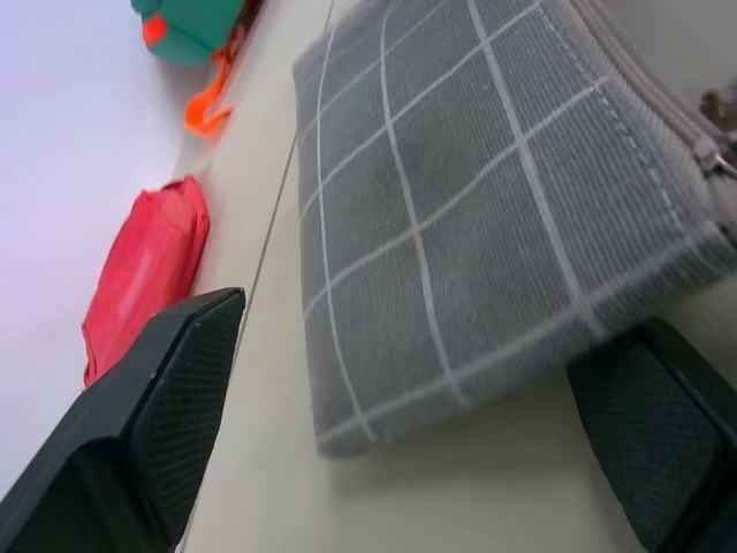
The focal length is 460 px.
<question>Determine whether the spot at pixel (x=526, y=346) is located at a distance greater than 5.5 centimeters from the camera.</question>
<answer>Yes</answer>
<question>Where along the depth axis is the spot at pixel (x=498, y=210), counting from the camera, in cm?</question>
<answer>About 8.7 centimeters</answer>
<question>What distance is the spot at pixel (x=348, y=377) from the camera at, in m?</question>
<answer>About 0.108 meters</answer>
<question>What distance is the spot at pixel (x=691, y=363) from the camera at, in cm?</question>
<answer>About 6.5 centimeters</answer>
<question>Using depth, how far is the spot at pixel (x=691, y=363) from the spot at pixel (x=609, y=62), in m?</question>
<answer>About 0.052 meters</answer>
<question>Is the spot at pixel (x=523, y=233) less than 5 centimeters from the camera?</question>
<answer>No</answer>
